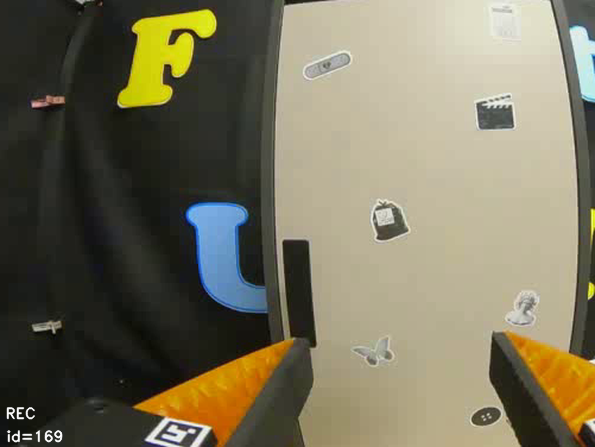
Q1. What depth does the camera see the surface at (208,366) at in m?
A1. 0.948 meters

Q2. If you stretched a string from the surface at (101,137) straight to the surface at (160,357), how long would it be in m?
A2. 0.678 meters

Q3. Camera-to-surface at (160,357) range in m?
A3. 0.965 meters

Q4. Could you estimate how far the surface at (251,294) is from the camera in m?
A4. 0.925 meters

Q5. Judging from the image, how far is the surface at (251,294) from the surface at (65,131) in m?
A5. 0.725 meters

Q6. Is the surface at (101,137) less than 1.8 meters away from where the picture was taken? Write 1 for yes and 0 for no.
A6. 1

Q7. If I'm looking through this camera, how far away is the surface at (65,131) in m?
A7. 0.942 meters

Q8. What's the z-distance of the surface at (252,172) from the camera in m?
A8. 0.917 meters

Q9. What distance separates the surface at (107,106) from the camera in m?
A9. 0.949 meters

